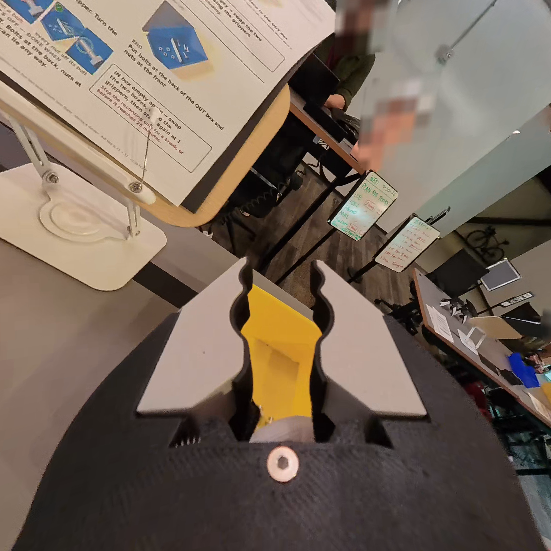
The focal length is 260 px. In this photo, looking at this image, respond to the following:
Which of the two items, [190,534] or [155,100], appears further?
[155,100]

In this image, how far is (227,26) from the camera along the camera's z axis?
314mm

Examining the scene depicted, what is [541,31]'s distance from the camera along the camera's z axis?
2920mm

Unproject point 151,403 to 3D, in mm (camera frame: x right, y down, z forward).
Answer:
(-31, 32, 63)

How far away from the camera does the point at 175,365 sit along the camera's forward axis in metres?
0.073

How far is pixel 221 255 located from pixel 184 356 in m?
0.485

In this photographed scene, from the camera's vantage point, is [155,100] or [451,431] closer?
[451,431]

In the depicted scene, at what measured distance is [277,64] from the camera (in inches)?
12.88

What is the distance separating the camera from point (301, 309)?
596 millimetres

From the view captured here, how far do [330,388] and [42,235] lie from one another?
1.520ft

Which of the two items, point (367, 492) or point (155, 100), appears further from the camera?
point (155, 100)

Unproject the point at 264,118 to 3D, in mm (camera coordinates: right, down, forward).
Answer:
(-12, -191, 327)

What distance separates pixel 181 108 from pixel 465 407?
1.191ft

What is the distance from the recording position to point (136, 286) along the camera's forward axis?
407mm

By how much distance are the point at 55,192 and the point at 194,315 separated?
1.542 ft

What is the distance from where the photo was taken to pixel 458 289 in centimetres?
272.4

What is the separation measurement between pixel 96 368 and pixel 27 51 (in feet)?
1.118

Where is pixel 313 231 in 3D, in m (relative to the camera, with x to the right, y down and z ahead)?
(0.494, -0.530, 3.283)

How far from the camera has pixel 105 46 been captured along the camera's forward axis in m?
0.289

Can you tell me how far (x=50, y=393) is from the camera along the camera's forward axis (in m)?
0.281

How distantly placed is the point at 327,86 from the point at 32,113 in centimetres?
146.0
